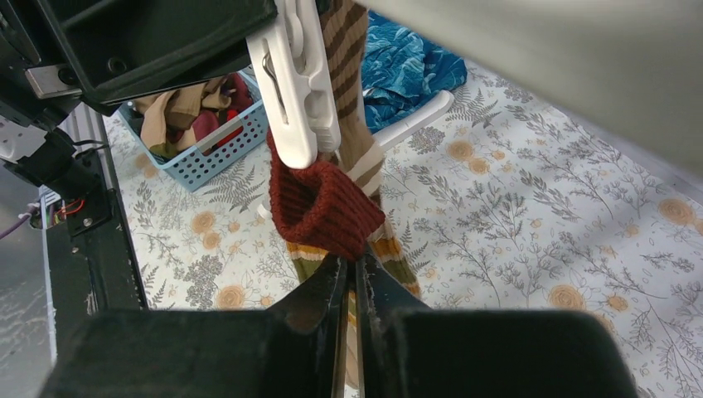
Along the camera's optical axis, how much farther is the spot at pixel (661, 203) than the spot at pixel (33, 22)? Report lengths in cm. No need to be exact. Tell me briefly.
About 35 centimeters.

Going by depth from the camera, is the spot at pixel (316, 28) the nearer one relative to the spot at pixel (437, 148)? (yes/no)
Yes

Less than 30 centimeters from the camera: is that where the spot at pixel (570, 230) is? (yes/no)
No

